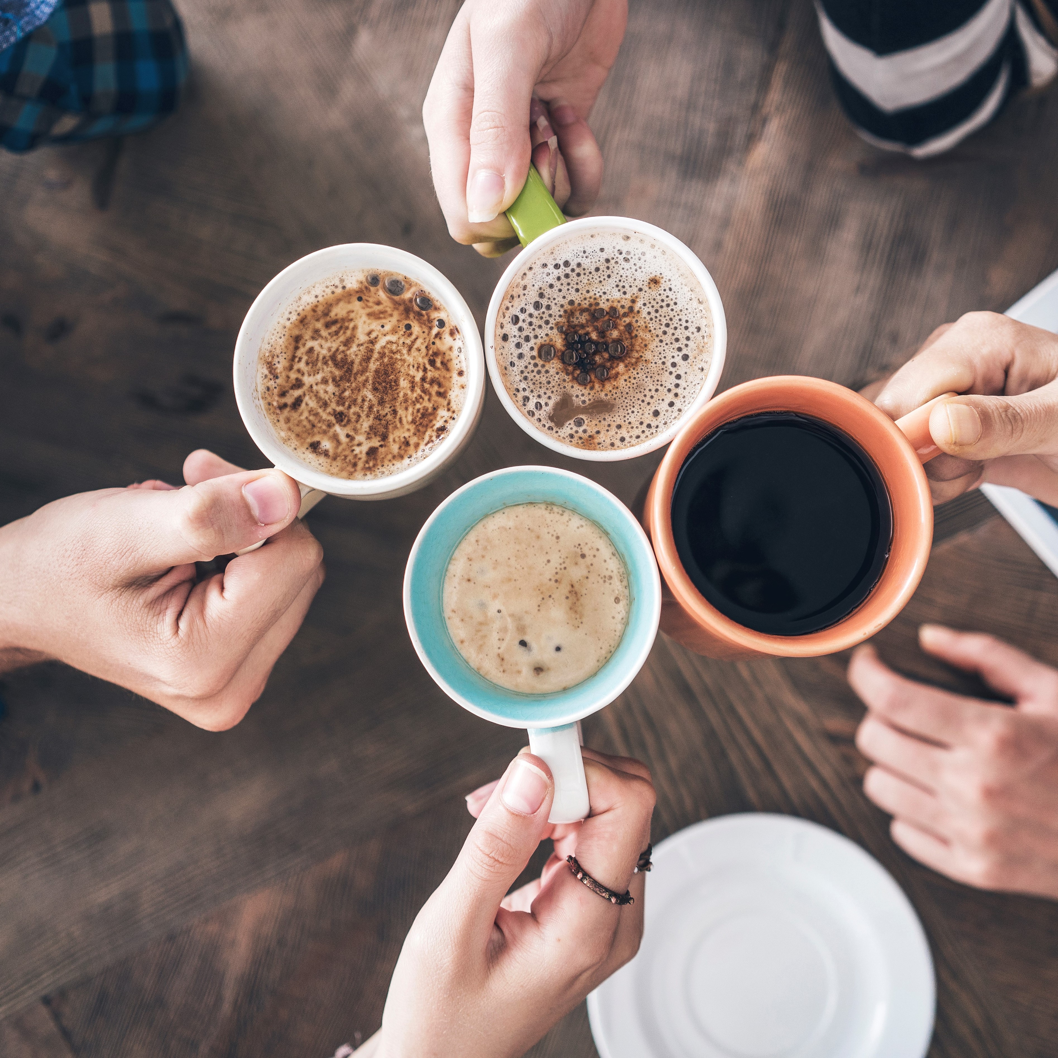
Prompt: Quick one: depth of the beaded ring? Reply in plain English.
Response: It's 280 millimeters away.

Prompt: How far back from the lens is the white ceramic mug at x=272, y=314? Reply in plain English.
Response: I'd estimate 281 millimeters.

Prompt: What's the camera's distance to the turquoise ceramic mug at x=496, y=698? Reply in plain English.
Response: I'd estimate 269 millimeters.

Prompt: How big is the turquoise ceramic mug at x=496, y=698 along its longest side? Reply in plain English.
Response: Best guess, 114 millimeters.

Prompt: Let's figure out how wide the turquoise ceramic mug at x=496, y=698 is. Reply in plain English.
Response: About 80 millimeters.

Prompt: Tell me the width of the white ceramic mug at x=272, y=314 in the real world. Reply in plain English.
Response: Around 83 millimeters across.

Prompt: Quick one: is the beaded ring under 50 millimeters wide? Reply YES or NO.
Response: YES.

